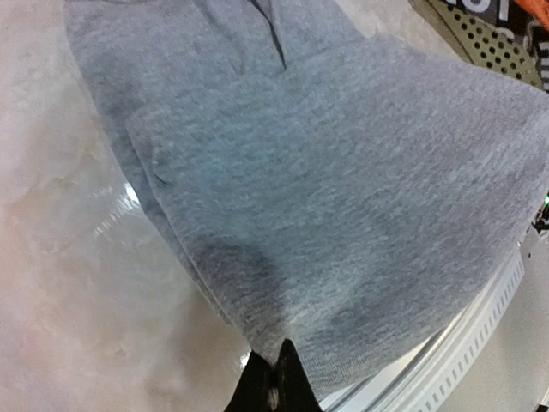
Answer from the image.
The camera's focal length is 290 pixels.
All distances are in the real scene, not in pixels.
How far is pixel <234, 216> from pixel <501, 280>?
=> 32 cm
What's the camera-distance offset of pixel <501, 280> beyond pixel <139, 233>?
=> 10 cm
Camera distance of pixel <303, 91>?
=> 19 cm
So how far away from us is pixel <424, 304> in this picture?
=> 13 cm
